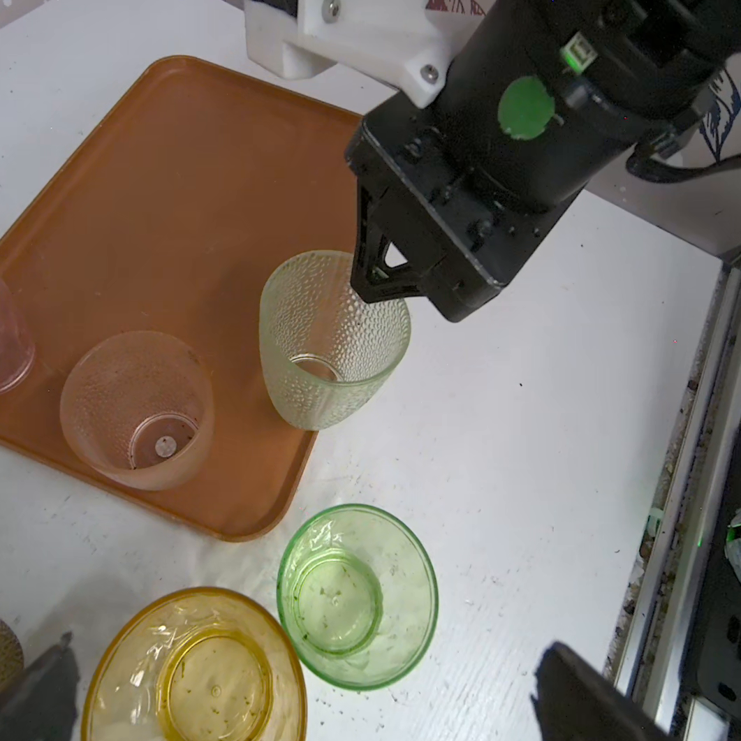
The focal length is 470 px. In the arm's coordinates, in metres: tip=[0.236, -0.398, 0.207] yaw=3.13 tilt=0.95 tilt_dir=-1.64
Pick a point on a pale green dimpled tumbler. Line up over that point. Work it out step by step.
Pale green dimpled tumbler: at (332, 336)
Where the gripper would land: (281, 666)
Gap right in the picture ≈ 0.028 m
Gap up in the picture ≈ 0.161 m
Picture right, in the arm's axes = (cos(yaw), sin(yaw)) = (cos(3.13), sin(3.13)) = (-1.000, 0.012)
Picture up, in the arm's axes = (-sin(yaw), cos(yaw)) = (-0.012, -1.000)
Move = gap right × picture right + gap up × picture up = 0.028 × (-1.000, 0.012) + 0.161 × (-0.012, -1.000) = (-0.030, -0.161) m
Target = tip + move = (0.236, -0.398) + (-0.030, -0.161) = (0.206, -0.559) m
Distance to move = √((-0.030)² + (-0.161)²) = 0.164 m
Lined up to begin with (within 0.02 m)? 0.164 ≥ 0.02, so no
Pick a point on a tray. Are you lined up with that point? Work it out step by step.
Tray: at (159, 170)
Where the gripper would land: (281, 666)
Gap right in the picture ≈ -0.107 m
Gap up in the picture ≈ 0.354 m
Picture right, in the arm's axes = (cos(yaw), sin(yaw)) = (cos(3.13), sin(3.13)) = (-1.000, 0.012)
Picture up, in the arm's axes = (-sin(yaw), cos(yaw)) = (-0.012, -1.000)
Move = gap right × picture right + gap up × picture up = -0.107 × (-1.000, 0.012) + 0.354 × (-0.012, -1.000) = (0.103, -0.355) m
Target = tip + move = (0.236, -0.398) + (0.103, -0.355) = (0.339, -0.753) m
Distance to move = √(0.103² + (-0.355)²) = 0.370 m
Lined up (within 0.02 m)? 0.370 ≥ 0.02, so no
